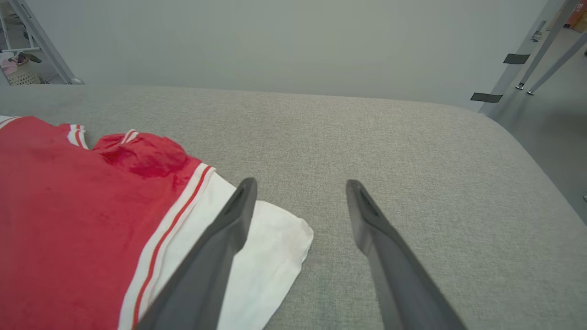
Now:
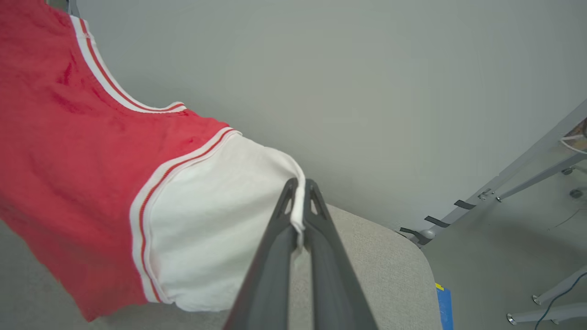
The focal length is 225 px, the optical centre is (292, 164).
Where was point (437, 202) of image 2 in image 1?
[479, 76]
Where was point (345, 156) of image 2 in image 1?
[355, 58]
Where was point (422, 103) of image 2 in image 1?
out of view
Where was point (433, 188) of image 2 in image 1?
[470, 59]
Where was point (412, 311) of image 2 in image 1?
[513, 163]
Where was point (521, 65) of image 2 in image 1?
out of view
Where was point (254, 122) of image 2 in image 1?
[241, 59]
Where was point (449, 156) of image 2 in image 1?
[480, 3]
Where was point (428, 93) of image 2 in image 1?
out of view
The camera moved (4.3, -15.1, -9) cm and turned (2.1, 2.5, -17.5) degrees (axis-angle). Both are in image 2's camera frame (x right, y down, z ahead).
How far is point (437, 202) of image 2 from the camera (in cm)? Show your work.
In image 1: (479, 76)
Lens distortion: small
With the camera's turn undone = (479, 76) rotated by (-2.1, -2.5, 17.5) degrees = (477, 144)
Parallax in y = 144 - 202 = -58 px
Pixels from centre = 144 - 164 = -20 px
Depth = (focal length × move down - pixels from centre × move ahead) / parallax = (225 × (-15.1) - (-20) × (-9)) / (-58) = (-3397.5 - 180) / (-58) = -3577.5 / (-58) = 61.7 cm
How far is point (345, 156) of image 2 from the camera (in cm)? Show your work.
In image 1: (355, 58)
Lens distortion: small
With the camera's turn undone = (355, 58) rotated by (-2.1, -2.5, 17.5) degrees = (371, 91)
Parallax in y = 91 - 156 = -65 px
Pixels from centre = 91 - 164 = -73 px
Depth = (focal length × move down - pixels from centre × move ahead) / parallax = (225 × (-15.1) - (-73) × (-9)) / (-65) = (-3397.5 - 657) / (-65) = -4054.5 / (-65) = 62.4 cm
